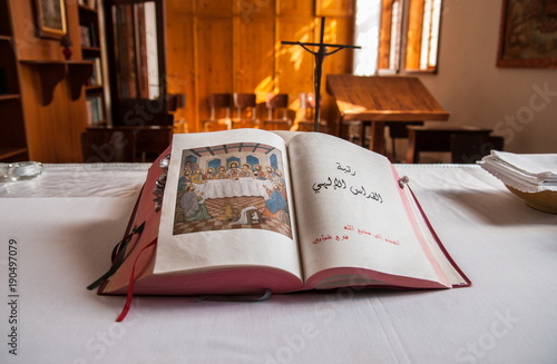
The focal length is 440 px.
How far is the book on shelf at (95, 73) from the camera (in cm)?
480.1
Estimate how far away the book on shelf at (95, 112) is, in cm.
471.5
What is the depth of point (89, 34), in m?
4.656
